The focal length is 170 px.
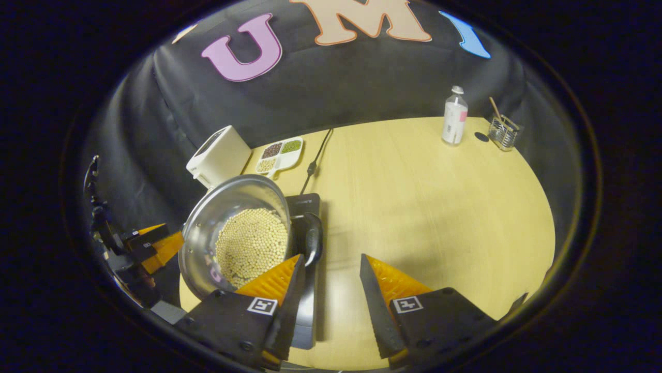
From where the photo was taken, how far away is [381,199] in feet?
1.11

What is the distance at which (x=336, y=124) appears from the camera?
0.54 meters

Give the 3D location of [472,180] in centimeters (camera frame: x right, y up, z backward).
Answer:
(33.5, 2.9, -29.0)

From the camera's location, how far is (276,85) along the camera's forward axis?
0.39 meters

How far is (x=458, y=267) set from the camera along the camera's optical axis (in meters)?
0.20

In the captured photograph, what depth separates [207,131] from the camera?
0.47 meters

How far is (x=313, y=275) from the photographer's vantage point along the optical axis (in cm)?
21.0

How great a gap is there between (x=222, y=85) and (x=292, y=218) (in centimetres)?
51.4

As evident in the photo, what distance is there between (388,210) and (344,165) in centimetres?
18.1

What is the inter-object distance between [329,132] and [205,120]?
1.549 feet

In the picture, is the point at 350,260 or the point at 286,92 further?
the point at 286,92

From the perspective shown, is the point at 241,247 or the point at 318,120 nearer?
the point at 241,247

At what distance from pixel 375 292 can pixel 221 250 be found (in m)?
0.31

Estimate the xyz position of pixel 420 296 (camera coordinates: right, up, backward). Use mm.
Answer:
(49, -65, -64)

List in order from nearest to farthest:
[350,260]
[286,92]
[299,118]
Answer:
[350,260] → [286,92] → [299,118]

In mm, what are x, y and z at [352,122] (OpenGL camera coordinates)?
(73, 269, -532)

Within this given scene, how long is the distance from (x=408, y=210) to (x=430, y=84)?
461 millimetres

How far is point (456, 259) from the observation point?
20.9 centimetres

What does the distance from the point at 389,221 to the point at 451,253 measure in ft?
0.47

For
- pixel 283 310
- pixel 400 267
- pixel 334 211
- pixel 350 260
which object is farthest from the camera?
pixel 334 211

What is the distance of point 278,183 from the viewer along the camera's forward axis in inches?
17.36

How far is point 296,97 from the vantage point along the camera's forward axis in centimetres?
43.6

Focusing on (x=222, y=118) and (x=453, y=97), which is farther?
(x=222, y=118)
